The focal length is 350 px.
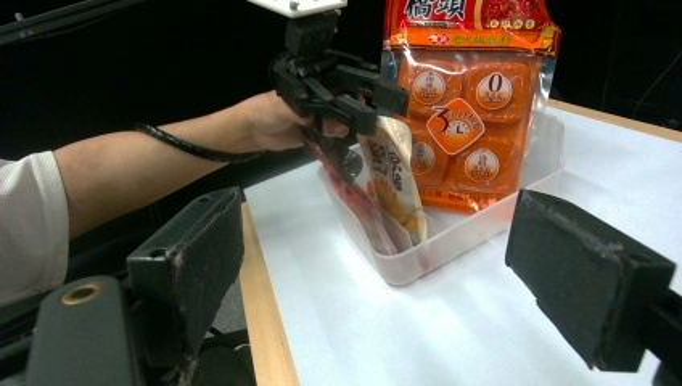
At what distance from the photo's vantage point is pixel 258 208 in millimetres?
541

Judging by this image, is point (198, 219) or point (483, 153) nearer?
point (198, 219)

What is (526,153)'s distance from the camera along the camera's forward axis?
38.2 centimetres

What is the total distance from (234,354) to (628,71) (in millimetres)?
1575

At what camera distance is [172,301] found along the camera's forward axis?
0.065m

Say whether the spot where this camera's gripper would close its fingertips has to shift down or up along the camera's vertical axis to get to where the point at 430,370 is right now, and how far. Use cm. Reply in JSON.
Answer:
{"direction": "down", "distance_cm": 13.3}

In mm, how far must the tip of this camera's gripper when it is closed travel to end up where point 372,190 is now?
231

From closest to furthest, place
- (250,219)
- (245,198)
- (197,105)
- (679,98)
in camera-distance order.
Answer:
1. (250,219)
2. (245,198)
3. (197,105)
4. (679,98)

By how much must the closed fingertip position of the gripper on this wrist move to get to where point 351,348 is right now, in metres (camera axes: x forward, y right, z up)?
(0.193, 0.001, -0.130)

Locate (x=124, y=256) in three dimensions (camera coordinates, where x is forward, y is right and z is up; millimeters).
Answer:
(453, -281, -84)

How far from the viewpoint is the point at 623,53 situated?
4.059 feet

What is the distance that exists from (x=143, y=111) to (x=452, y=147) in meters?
0.940

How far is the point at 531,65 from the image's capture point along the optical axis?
0.360 metres

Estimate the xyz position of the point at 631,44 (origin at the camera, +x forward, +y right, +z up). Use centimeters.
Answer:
(121.0, 101.3, 51.6)

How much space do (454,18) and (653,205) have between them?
10.93 inches

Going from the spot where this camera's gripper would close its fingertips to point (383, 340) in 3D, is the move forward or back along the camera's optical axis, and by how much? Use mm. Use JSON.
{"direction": "forward", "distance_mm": 190}

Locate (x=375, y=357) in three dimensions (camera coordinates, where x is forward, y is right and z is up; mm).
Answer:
(292, 30, -139)

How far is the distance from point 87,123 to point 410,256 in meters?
1.041

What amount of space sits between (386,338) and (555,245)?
0.261m

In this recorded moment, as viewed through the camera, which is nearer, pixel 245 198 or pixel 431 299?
pixel 431 299

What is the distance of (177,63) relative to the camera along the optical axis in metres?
0.980

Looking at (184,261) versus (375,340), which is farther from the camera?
(375,340)

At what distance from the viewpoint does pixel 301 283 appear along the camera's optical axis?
0.386 meters

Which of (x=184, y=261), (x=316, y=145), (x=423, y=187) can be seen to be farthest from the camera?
(x=423, y=187)

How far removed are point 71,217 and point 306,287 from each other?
0.890ft

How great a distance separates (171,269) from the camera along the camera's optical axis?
0.063 m

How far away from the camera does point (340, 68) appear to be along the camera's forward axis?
34.1 centimetres
